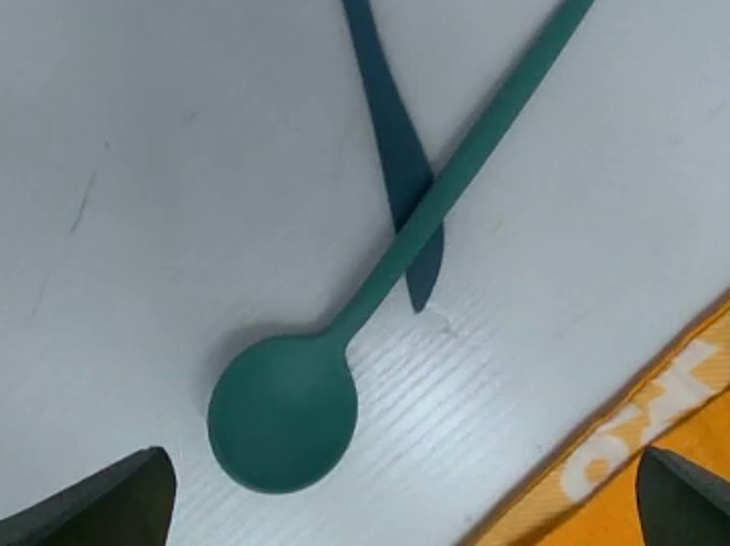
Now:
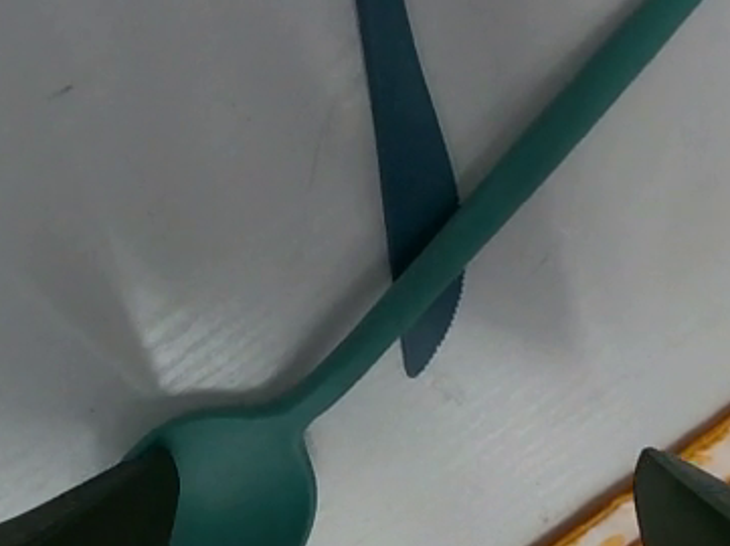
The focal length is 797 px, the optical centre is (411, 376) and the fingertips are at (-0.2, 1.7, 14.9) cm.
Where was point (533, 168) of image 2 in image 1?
[481, 148]
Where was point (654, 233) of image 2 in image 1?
[575, 201]
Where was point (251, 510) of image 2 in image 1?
[310, 411]
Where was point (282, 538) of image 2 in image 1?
[333, 435]
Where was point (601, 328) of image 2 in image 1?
[552, 278]
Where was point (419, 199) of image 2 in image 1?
[408, 177]
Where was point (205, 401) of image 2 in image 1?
[277, 329]
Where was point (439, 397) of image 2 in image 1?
[439, 329]
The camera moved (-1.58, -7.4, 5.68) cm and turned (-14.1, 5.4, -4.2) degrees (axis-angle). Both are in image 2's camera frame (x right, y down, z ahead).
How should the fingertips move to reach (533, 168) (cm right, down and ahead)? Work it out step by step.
In image 1: (481, 148)
Lens distortion: small
Without the rotation = (481, 148) rotated by (14.1, -5.4, 4.2) degrees = (435, -80)
Parallax in y = -80 - 168 = -248 px
Pixels from centre = -80 - 376 = -456 px
Depth = (focal length · move down - pixels from centre · move ahead) / parallax = (797 · (-7.4) - (-456) · 5.68) / (-248) = (-5897.8 - (-2590.08)) / (-248) = -3307.72 / (-248) = 13.3 cm
Right of the camera = (x - centre x) · depth / focal length = (533 - 411) · 13.3 / 797 = 2.0 cm
Down from the camera = (y - centre y) · depth / focal length = (168 - 376) · 13.3 / 797 = -3.5 cm
Offset = (right, down, depth) - fingertips = (2.0, -3.5, 13.3) - (-0.2, 1.7, 14.9) = (2.2, -5.2, -1.6) cm
Would the fingertips close on that exact spot? no
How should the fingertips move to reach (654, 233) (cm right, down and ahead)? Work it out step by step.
In image 1: (575, 201)
Lens distortion: small
Without the rotation = (575, 201) rotated by (14.1, -5.4, 4.2) degrees = (529, -5)
Parallax in y = -5 - 233 = -238 px
Pixels from centre = -5 - 376 = -381 px
Depth = (focal length · move down - pixels from centre · move ahead) / parallax = (797 · (-7.4) - (-381) · 5.68) / (-238) = (-5897.8 - (-2164.08)) / (-238) = -3733.72 / (-238) = 15.7 cm
Right of the camera = (x - centre x) · depth / focal length = (654 - 411) · 15.7 / 797 = 4.8 cm
Down from the camera = (y - centre y) · depth / focal length = (233 - 376) · 15.7 / 797 = -2.8 cm
Offset = (right, down, depth) - fingertips = (4.8, -2.8, 15.7) - (-0.2, 1.7, 14.9) = (5.0, -4.5, 0.8) cm
Would the fingertips close on that exact spot? no
